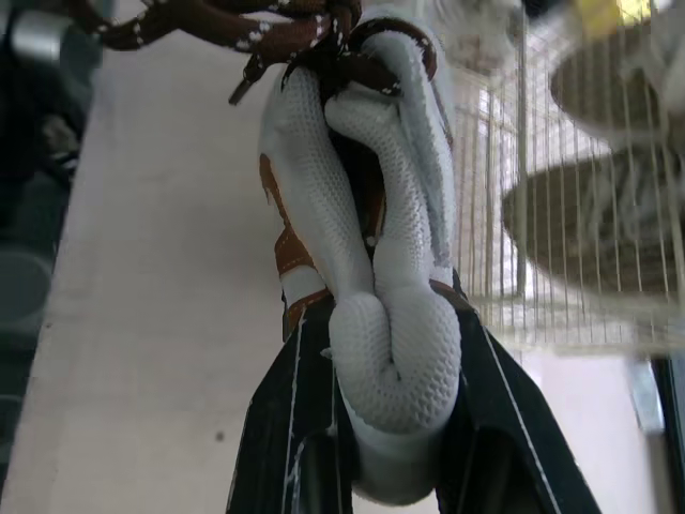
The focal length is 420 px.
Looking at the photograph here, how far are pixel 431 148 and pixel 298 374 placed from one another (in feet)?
0.145

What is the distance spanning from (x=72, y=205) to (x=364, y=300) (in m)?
0.289

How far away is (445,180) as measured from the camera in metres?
0.075

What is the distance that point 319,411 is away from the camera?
0.058 metres

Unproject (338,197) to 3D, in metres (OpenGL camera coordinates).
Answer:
(-0.001, 0.011, -0.078)

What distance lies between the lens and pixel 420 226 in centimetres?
7.2

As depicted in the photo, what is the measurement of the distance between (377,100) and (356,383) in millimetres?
50

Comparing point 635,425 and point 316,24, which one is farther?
point 635,425

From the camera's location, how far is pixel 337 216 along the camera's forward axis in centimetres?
7.7

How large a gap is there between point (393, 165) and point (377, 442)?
0.045 meters

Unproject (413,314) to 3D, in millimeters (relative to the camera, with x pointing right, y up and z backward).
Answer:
(11, -8, -63)

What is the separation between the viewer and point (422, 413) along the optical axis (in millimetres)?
56

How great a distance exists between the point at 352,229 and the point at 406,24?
0.132 feet

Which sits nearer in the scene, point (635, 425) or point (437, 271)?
point (437, 271)

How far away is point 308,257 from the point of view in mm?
89

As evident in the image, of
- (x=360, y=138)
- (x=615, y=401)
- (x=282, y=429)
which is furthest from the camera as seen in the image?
(x=615, y=401)

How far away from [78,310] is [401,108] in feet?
0.884

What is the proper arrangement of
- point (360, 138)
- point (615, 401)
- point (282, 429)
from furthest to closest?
1. point (615, 401)
2. point (360, 138)
3. point (282, 429)

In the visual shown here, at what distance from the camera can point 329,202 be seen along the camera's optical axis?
7.7cm

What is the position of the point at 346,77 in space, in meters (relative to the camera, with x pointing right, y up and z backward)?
(0.001, 0.034, -0.078)

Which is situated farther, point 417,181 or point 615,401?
point 615,401

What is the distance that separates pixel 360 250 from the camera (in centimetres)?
7.5

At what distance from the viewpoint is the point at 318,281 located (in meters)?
0.084
